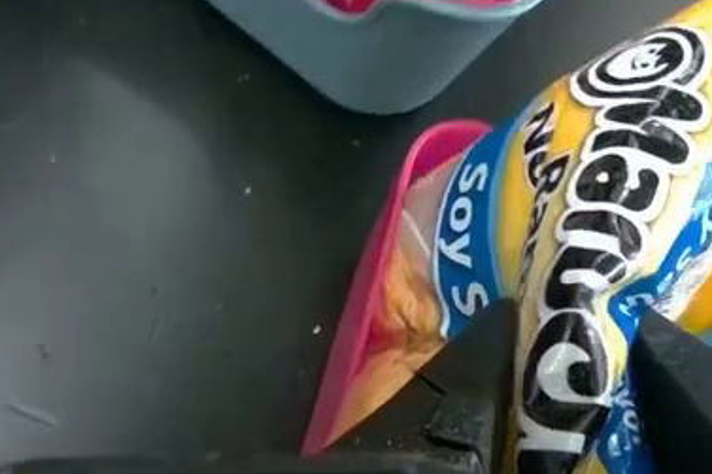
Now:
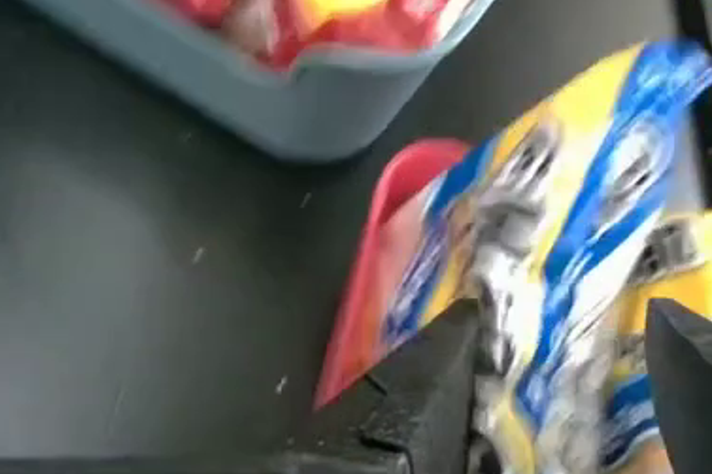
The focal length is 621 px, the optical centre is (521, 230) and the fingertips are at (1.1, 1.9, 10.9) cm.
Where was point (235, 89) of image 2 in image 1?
[310, 27]
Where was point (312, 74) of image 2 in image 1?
[393, 14]
